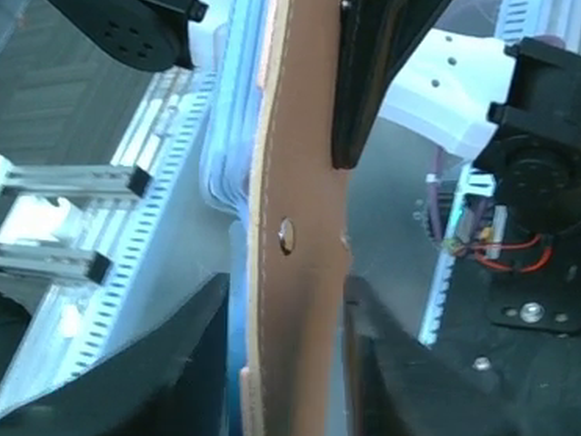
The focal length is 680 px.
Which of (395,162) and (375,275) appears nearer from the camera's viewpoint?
(375,275)

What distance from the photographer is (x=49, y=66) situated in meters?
3.004

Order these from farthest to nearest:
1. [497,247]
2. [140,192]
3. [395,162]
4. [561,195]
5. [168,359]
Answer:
[140,192] → [395,162] → [497,247] → [561,195] → [168,359]

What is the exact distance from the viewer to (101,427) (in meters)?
0.068

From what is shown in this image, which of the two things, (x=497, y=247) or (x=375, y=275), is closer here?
(x=497, y=247)

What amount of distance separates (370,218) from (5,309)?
19.87 inches

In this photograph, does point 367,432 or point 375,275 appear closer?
point 367,432

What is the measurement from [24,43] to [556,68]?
330.0 cm

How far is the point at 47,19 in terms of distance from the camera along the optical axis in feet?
10.741

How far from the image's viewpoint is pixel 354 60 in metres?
0.157

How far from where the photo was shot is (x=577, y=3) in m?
0.597

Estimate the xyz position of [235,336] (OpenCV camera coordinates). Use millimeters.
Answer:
(-9, 19, 108)

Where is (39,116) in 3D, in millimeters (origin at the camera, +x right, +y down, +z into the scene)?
(-1030, -418, 2806)

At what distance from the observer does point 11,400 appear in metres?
0.718

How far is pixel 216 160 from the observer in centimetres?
11.0

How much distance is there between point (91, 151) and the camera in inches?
96.64

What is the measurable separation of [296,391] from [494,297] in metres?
0.398

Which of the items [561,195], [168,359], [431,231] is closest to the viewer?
[168,359]

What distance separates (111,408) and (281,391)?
4.5 centimetres

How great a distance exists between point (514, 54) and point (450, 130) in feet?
0.198

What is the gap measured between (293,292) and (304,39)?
0.150 ft

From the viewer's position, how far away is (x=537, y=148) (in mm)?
393

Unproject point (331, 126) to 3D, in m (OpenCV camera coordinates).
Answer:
(0.010, -0.021, 0.157)
